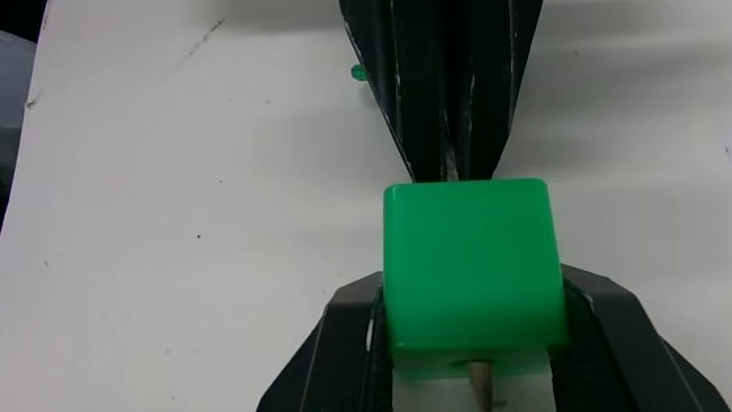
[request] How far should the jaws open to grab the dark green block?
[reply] 2.7 cm
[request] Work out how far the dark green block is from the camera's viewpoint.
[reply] 8.0 cm
